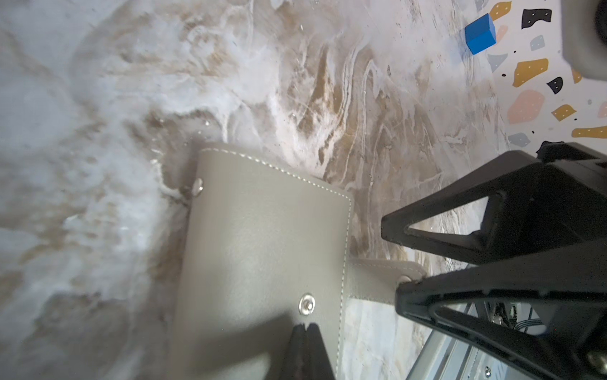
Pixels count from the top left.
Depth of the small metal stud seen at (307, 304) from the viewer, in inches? About 3.9 in from the camera.
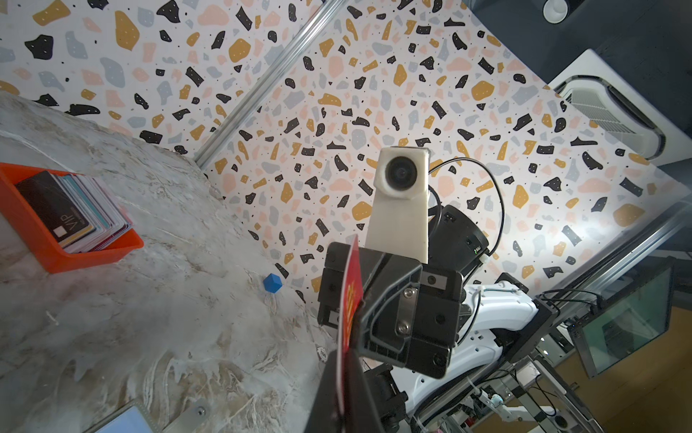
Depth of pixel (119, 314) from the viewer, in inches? About 11.8 in from the camera.
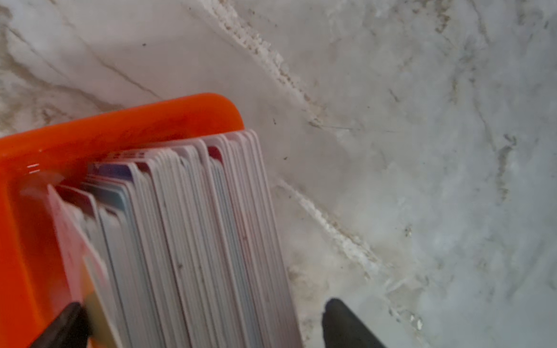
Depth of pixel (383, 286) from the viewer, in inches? About 7.3 in from the camera.
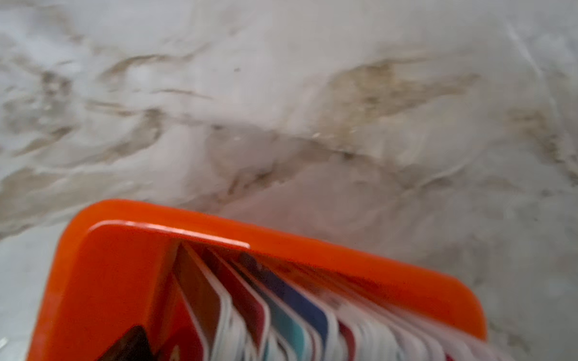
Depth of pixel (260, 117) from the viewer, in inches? About 4.5 in from the camera.
